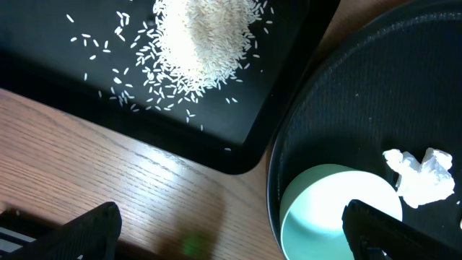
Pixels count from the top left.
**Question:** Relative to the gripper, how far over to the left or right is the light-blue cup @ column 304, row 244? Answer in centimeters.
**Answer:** Right 7.9 cm

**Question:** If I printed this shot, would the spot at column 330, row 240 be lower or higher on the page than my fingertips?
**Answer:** Lower

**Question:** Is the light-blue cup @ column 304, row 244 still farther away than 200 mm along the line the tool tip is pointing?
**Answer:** No

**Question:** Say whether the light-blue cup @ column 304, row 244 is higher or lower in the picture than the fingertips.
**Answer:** Lower

